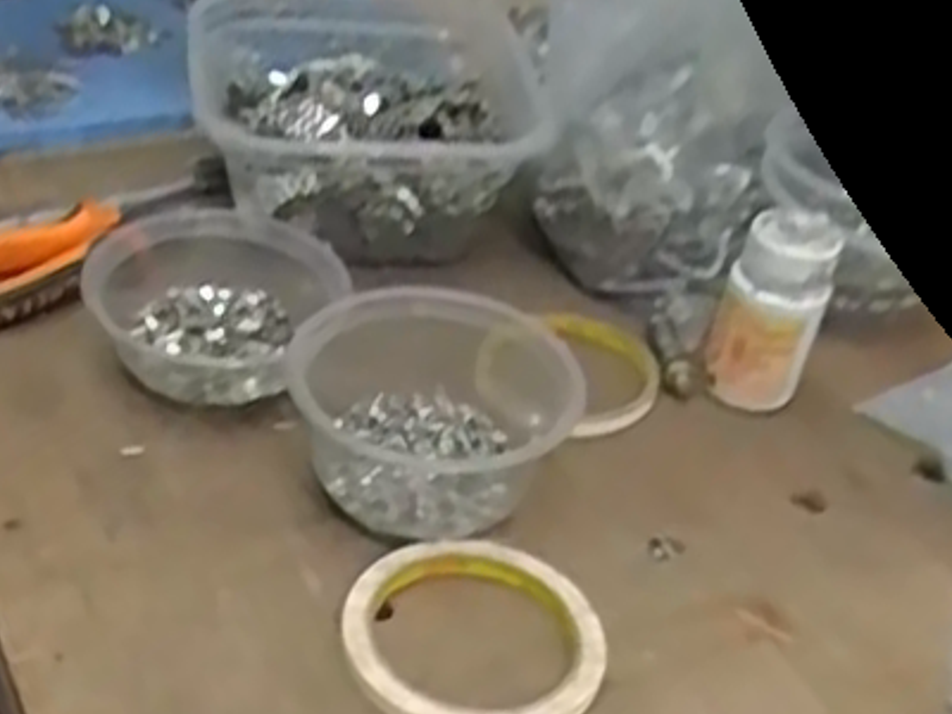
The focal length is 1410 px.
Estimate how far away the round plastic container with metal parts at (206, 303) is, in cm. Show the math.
Edges: (80, 290), (351, 290)
Real size ≈ 12.4 cm
Size in pixels = 351 - 80 = 271 px
Distance from the camera = focal length * real size / size in pixels = 1410 * 12.4 / 271 = 64.5 cm
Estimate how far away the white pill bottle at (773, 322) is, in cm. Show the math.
Edges: (807, 211), (735, 409)
Real size ≈ 9.6 cm
Size in pixels = sqrt((807 - 735)^2 + (409 - 211)^2) = 211 px
Distance from the camera = focal length * real size / size in pixels = 1410 * 9.6 / 211 = 64.2 cm
